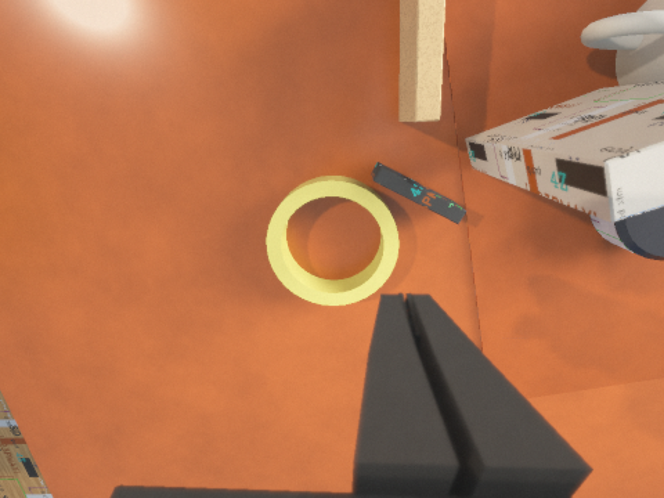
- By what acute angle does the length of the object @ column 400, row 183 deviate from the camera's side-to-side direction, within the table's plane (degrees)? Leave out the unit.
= 26
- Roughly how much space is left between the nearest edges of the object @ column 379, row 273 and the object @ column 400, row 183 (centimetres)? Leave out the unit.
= 0.8
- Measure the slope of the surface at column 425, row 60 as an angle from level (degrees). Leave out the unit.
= 1
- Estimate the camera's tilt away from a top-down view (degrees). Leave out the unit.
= 20
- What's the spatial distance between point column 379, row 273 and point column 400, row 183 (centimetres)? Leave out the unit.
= 7.0
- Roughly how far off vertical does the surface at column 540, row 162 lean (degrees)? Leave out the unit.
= 0
